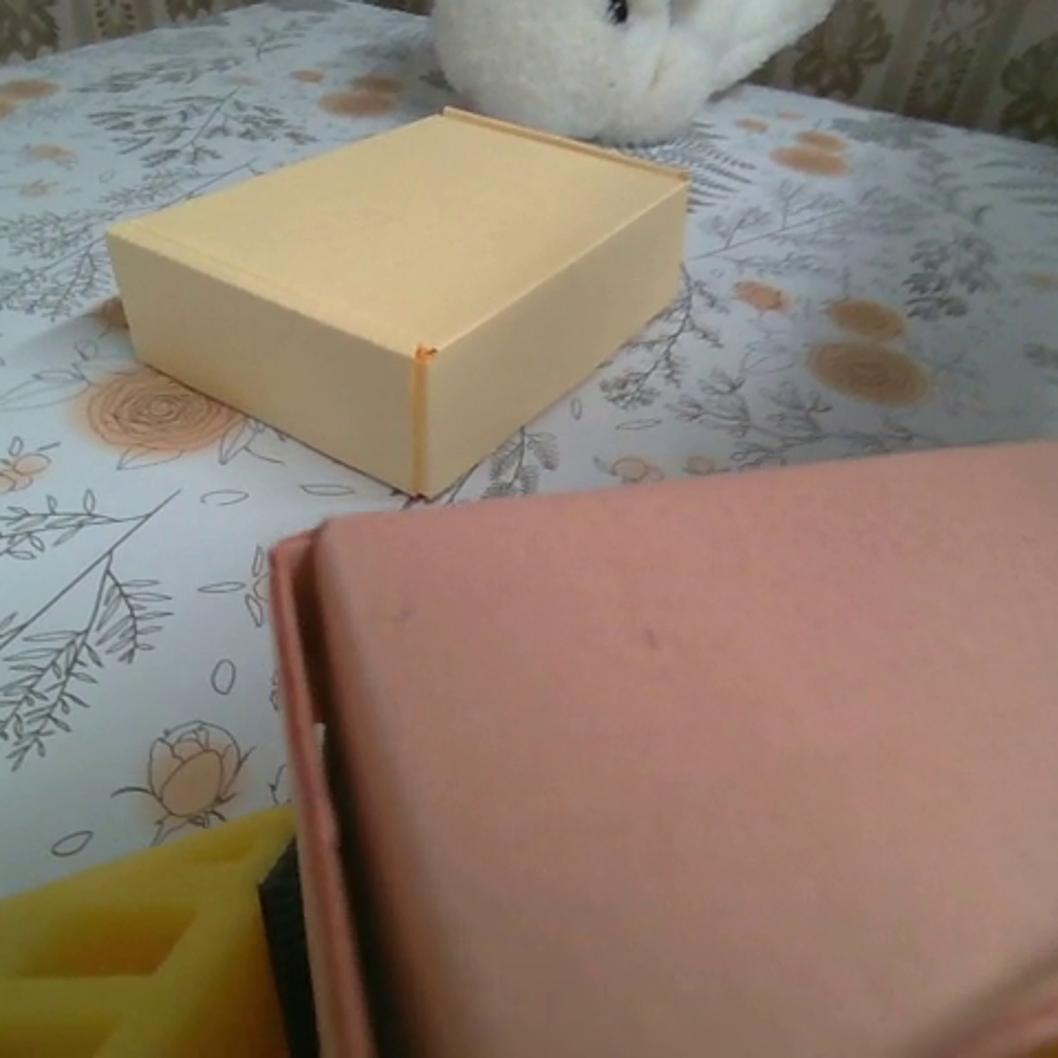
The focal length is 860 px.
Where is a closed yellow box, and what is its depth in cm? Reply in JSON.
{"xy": [400, 276], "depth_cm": 21.5}
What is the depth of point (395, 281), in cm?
21.4
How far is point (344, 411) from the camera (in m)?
0.208
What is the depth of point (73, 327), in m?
0.259
